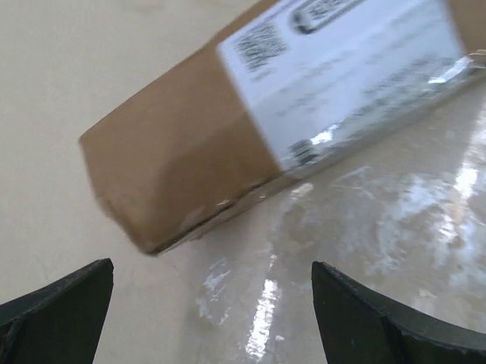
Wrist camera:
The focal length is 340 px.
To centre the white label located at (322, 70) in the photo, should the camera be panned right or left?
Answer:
right
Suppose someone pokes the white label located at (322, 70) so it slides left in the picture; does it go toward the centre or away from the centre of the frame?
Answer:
toward the centre
